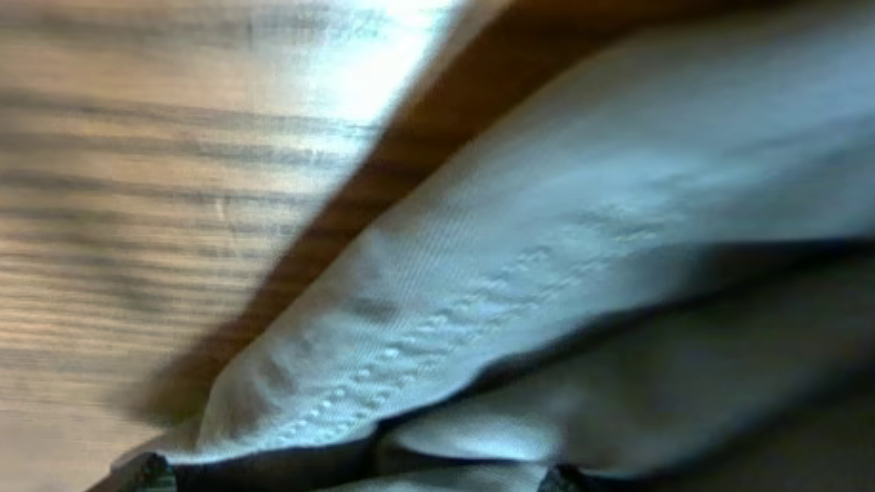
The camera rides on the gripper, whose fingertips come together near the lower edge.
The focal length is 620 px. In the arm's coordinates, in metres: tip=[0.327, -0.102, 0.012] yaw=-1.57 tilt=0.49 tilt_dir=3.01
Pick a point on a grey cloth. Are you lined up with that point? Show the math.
Grey cloth: pixel (761, 130)
Going straight down, the gripper lands at: (357, 428)
Offset right in the picture ≈ 0.034 m
Offset up in the picture ≈ 0.062 m
Picture right, in the arm's axes = (cos(yaw), sin(yaw)) = (cos(-1.57), sin(-1.57)) = (0.001, -1.000)
Picture up, in the arm's axes = (-sin(yaw), cos(yaw)) = (1.000, 0.001)
Move = offset right × picture right + offset up × picture up = 0.034 × (0.001, -1.000) + 0.062 × (1.000, 0.001) = (0.062, -0.034) m
Goal = tip + move = (0.327, -0.102) + (0.062, -0.034) = (0.389, -0.136) m
Length of the move = √(0.062² + (-0.034)²) = 0.071 m
Lined up (within 0.02 m)? 0.071 ≥ 0.02, so no
